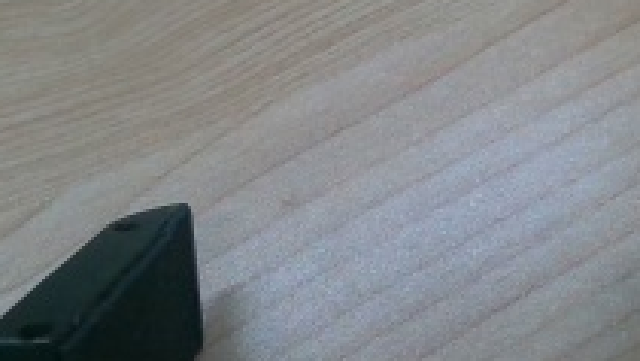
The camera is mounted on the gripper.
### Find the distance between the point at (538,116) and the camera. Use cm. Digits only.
12.1

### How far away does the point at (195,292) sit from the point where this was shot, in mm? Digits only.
94

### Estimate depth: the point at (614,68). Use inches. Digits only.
4.9

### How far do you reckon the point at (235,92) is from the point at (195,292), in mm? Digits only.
48

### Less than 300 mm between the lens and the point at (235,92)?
yep

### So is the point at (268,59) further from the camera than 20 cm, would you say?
nope

